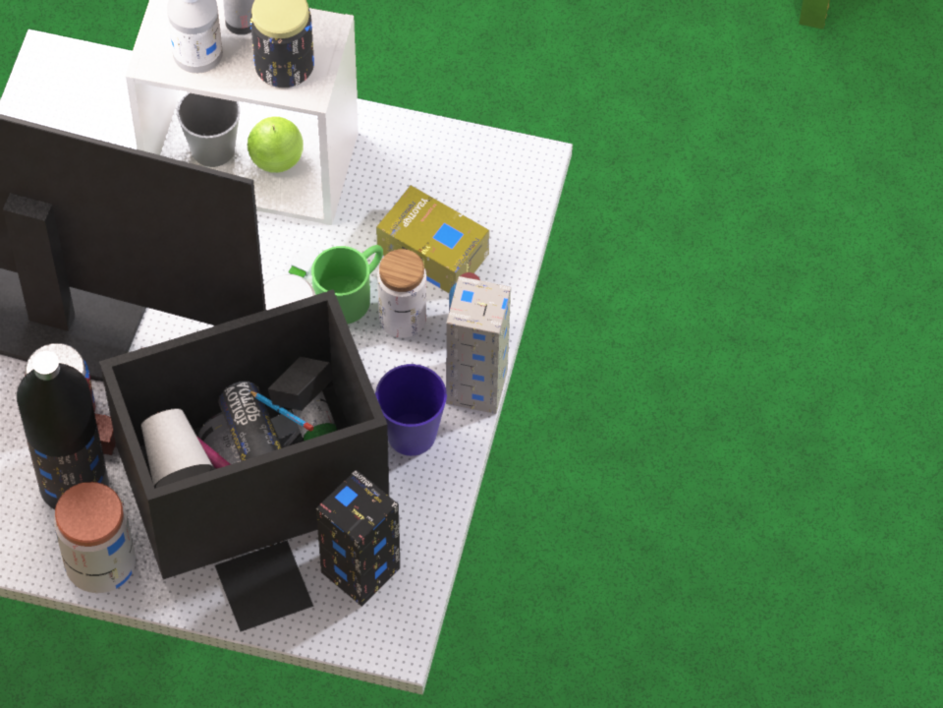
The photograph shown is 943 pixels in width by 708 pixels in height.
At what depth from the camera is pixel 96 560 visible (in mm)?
3622

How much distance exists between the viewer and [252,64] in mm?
3782

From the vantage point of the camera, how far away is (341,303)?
3.853 metres

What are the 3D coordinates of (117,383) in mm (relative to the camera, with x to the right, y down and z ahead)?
(-428, 36, 3603)

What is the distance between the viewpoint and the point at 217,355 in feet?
12.082

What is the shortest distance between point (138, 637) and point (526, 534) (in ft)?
2.067

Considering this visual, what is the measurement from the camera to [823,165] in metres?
5.068

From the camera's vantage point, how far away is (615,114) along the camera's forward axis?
511.5 cm

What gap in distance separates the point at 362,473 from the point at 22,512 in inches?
17.59

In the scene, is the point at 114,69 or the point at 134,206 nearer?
the point at 134,206

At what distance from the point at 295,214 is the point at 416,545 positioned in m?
0.511

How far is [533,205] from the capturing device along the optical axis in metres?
3.995

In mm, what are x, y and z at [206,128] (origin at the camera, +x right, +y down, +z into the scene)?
(-357, -304, 4026)

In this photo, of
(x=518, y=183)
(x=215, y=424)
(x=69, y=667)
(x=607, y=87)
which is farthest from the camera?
(x=607, y=87)

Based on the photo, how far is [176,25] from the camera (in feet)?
12.119

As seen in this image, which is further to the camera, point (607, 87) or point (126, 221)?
point (607, 87)

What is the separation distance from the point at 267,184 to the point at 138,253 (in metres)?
0.340

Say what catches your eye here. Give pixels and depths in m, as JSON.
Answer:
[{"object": "plug", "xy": [304, 261], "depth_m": 3.937}, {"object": "box", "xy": [434, 237], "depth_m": 3.894}]
